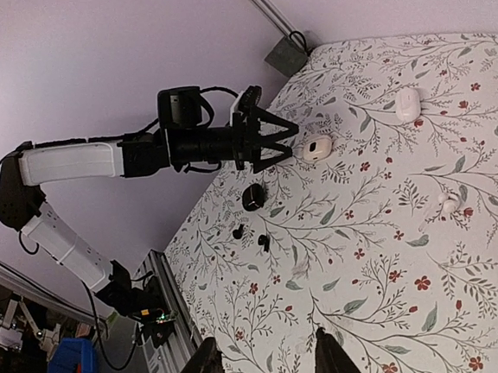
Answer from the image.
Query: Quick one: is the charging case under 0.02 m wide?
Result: No
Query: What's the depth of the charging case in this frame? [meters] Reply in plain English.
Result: The camera is separated from the charging case by 0.48 m.
